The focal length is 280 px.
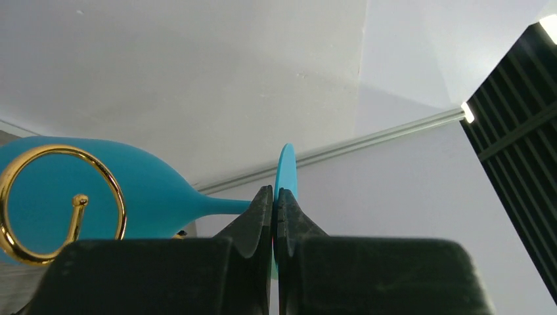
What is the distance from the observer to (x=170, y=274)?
3.2cm

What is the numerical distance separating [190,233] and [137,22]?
2.284 ft

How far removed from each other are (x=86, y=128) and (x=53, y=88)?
12.1 centimetres

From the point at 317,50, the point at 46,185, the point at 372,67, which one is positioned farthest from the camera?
the point at 372,67

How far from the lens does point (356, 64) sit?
21.52 inches

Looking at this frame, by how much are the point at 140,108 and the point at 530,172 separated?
8.666ft

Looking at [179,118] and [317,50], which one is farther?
[179,118]

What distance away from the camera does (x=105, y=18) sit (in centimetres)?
33.6

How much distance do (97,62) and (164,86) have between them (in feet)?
0.336

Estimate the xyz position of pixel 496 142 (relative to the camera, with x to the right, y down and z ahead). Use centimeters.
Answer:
(176.5, -13.1, 227.7)

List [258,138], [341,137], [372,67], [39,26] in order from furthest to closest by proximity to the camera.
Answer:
1. [341,137]
2. [258,138]
3. [372,67]
4. [39,26]

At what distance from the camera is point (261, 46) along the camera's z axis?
442 mm

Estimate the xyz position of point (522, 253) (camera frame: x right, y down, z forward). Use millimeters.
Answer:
(661, 259, 761)

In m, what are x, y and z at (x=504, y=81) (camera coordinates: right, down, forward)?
(1.607, -0.545, 1.999)

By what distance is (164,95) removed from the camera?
1.616 ft

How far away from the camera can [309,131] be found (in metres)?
0.782

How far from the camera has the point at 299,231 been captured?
0.288 ft

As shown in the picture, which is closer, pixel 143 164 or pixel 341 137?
pixel 143 164

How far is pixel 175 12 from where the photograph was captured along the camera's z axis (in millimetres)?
351

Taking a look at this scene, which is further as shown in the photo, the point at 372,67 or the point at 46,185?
the point at 372,67

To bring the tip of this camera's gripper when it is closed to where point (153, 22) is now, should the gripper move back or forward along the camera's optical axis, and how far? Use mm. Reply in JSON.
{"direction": "forward", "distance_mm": 207}

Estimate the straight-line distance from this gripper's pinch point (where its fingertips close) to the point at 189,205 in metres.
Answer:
0.051

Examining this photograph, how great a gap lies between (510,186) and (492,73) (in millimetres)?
950

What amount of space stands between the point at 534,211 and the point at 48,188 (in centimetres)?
292.8

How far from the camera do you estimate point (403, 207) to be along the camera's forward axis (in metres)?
0.858

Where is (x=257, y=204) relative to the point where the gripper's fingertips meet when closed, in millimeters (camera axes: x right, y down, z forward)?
(-5, 0, -35)

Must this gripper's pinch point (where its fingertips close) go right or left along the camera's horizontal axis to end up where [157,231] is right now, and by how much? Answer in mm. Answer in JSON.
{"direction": "left", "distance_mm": 63}
